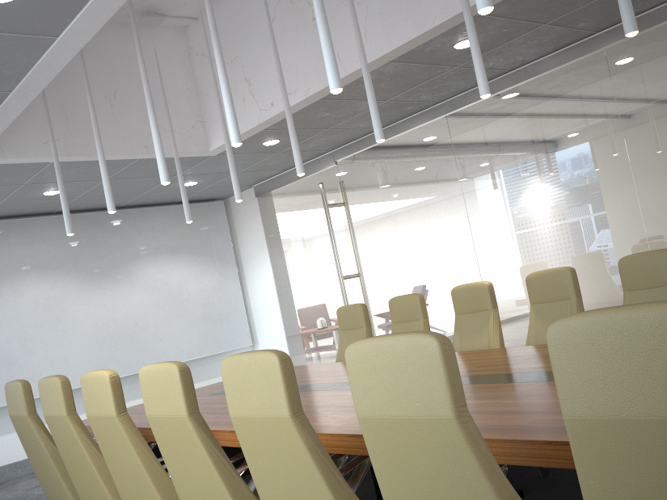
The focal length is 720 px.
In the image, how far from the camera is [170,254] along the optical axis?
1123 centimetres

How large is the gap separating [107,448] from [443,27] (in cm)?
409

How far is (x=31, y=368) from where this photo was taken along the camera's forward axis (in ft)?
31.3

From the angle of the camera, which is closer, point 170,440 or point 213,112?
point 170,440

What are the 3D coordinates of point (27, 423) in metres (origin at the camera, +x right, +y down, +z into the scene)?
(-2.22, 1.26, 5.12)

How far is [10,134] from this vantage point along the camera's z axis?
698 cm

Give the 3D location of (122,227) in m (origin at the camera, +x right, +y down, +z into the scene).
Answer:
(-3.20, -0.34, 10.78)

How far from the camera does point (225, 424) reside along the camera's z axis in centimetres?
446

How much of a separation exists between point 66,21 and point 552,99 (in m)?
5.02

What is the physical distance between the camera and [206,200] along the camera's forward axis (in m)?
12.0

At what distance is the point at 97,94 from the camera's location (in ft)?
25.1

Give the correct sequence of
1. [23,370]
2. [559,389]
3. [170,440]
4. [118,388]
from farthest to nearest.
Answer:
[23,370], [118,388], [170,440], [559,389]

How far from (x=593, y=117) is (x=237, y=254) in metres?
6.67

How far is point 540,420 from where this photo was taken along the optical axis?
292 centimetres

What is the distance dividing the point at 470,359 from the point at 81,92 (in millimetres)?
4987

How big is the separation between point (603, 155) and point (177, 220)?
21.9 feet

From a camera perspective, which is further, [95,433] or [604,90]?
[604,90]

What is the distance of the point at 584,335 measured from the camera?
1.76 meters

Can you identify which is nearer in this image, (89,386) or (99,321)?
(89,386)

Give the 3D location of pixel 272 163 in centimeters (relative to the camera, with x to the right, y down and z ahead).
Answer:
(-85, -121, 1005)

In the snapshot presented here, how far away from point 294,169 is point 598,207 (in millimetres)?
4771

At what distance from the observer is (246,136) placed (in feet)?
26.6

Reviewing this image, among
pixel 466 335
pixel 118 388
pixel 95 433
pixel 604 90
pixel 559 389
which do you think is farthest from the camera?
pixel 604 90
